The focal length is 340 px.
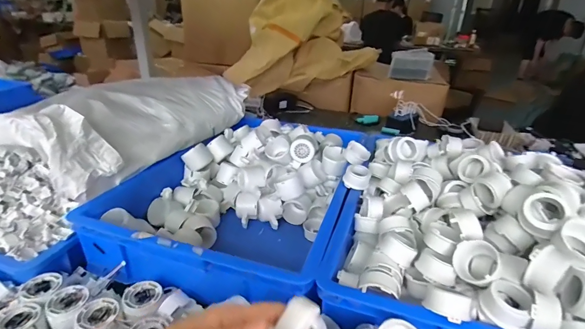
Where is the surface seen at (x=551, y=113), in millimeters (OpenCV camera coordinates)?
(972, -191, 1270)

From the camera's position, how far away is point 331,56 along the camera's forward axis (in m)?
1.574

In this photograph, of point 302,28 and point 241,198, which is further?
point 302,28

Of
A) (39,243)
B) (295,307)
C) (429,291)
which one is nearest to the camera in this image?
(295,307)

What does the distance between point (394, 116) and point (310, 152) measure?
62.0cm

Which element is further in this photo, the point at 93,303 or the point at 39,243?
the point at 39,243

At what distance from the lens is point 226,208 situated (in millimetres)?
767

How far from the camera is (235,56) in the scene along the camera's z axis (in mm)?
1751

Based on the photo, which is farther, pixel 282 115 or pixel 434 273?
pixel 282 115

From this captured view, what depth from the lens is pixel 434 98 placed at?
5.001ft

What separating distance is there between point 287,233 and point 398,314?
1.130 feet

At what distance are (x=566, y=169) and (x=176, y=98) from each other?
2.614 feet

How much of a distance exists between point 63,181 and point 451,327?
0.606 m

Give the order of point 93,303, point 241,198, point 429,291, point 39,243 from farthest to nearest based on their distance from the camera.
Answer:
point 241,198
point 39,243
point 93,303
point 429,291

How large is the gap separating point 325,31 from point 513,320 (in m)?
1.517

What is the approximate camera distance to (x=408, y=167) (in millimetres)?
606

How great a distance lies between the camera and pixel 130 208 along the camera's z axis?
2.151ft

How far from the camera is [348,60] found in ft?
5.248

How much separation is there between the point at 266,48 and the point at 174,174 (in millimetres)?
788

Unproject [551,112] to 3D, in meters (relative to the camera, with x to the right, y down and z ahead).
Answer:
(0.973, -0.195, 1.269)

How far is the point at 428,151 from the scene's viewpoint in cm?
67.7

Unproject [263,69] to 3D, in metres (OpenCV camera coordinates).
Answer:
(-0.116, -0.383, 1.370)

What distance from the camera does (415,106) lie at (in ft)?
4.314
